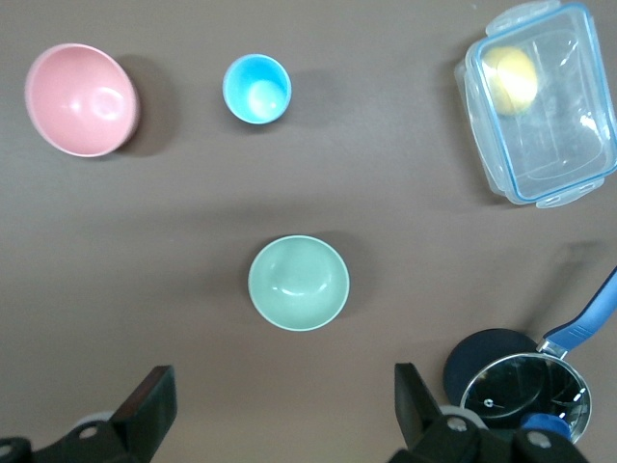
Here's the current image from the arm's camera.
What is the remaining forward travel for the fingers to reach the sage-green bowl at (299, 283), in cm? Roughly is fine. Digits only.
39
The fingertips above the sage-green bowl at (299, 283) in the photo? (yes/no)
no
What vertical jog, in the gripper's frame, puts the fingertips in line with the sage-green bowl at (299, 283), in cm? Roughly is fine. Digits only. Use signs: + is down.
6
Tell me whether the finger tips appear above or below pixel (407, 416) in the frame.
above
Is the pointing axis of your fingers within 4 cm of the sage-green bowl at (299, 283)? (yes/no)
no
